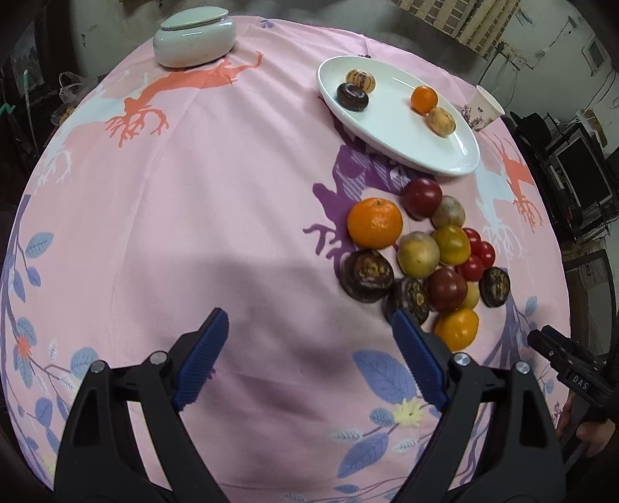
Measured from the camera, the farther of the surface at (511, 263) and the surface at (377, 408) is the surface at (511, 263).
Seen from the camera, the white oval plate near (387, 128) lies at a depth of 26.8 centimeters.
From the lens, the surface at (277, 367) is about 15.2 centimeters away.
The Euclidean distance from the surface at (377, 408) to the white oval plate near (387, 128) measures 30.7 centimeters.
The surface at (268, 332) and the surface at (239, 252) sit about 6.4 centimeters from each other.
Of the surface at (268, 332) and the surface at (289, 106), the more distant from the viewpoint is the surface at (289, 106).
In camera coordinates, the surface at (239, 252) has a depth of 17.7 centimeters.
The estimated depth of the surface at (129, 139) from the camera is 18.6 centimeters.
